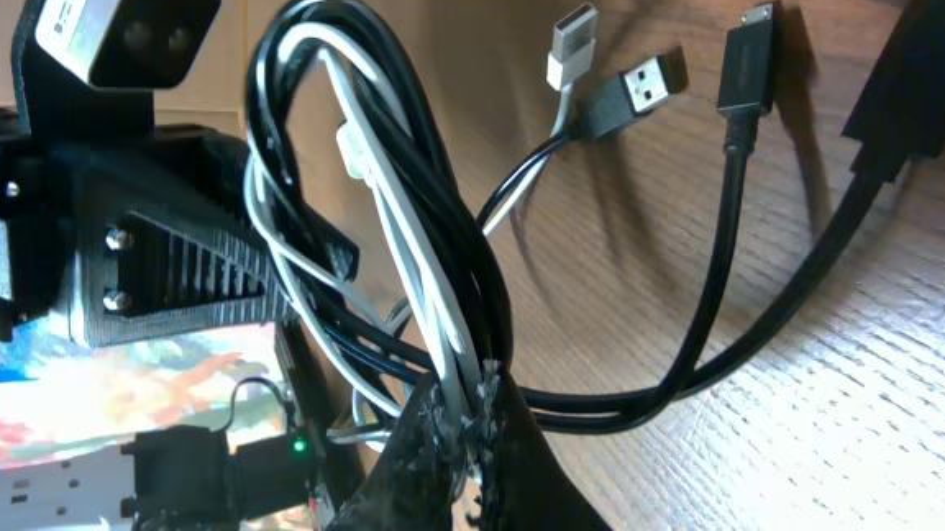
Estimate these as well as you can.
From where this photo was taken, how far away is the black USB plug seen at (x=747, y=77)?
The camera is 4.8 in from the black USB plug seen at (x=747, y=77).
